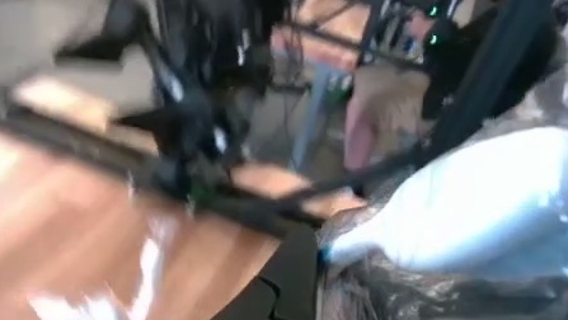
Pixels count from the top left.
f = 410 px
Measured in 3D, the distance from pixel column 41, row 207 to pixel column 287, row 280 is 63.8 cm.
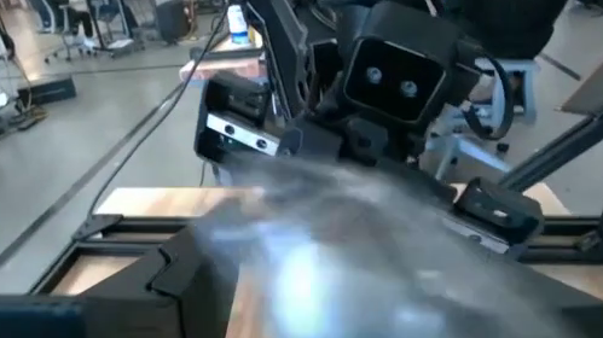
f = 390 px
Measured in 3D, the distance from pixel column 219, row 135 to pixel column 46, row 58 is 507.1 cm.
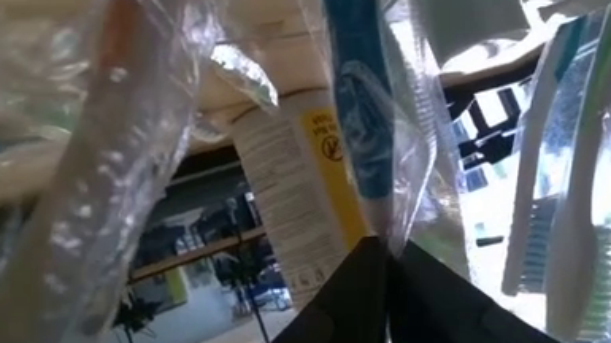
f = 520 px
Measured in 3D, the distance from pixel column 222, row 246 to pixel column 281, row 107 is 300.9 cm.
